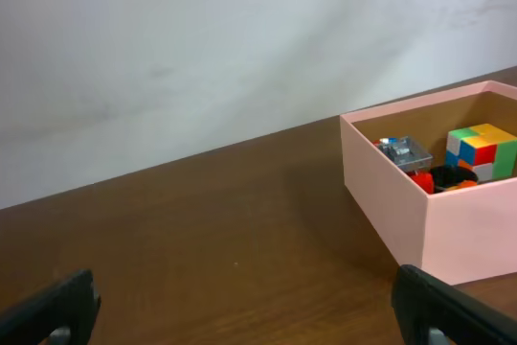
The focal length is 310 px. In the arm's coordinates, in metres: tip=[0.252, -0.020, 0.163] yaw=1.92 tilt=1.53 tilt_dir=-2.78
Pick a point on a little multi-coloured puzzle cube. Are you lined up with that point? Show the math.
Little multi-coloured puzzle cube: at (482, 147)
Spot straight below the gripper: below the picture
Error right in the picture ≈ 0.245 m
Error up in the picture ≈ 0.254 m
Picture right, in the arm's axes = (cos(yaw), sin(yaw)) = (cos(1.92), sin(1.92)) = (-0.342, 0.940)
Picture up, in the arm's axes = (-sin(yaw), cos(yaw)) = (-0.940, -0.342)
Move = error right * picture right + error up * picture up = 0.245 * (-0.342, 0.940) + 0.254 * (-0.940, -0.342) = (-0.323, 0.143) m
Goal = tip + move = (0.252, -0.020) + (-0.323, 0.143) = (-0.071, 0.123) m
Length of the move = sqrt((-0.323)^2 + 0.143^2) = 0.353 m
Lined up (within 0.02 m)? 0.353 >= 0.02, so no
